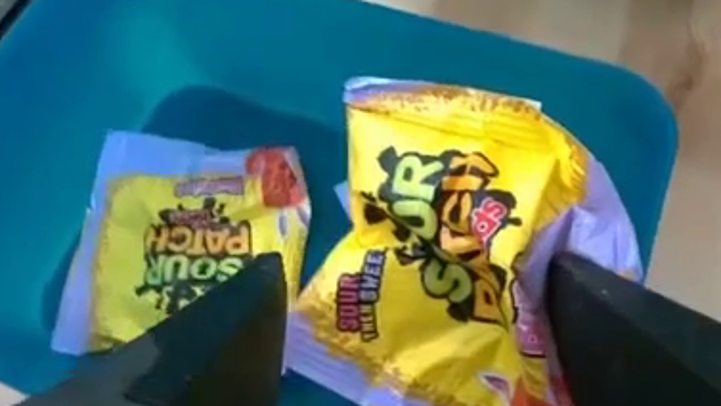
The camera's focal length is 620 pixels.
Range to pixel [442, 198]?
Around 4.5 in.
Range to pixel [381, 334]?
Around 4.9 in.
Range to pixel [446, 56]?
Around 6.8 in.
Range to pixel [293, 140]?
Around 9.0 in.
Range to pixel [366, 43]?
Around 7.2 in.
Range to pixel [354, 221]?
Around 5.1 in.
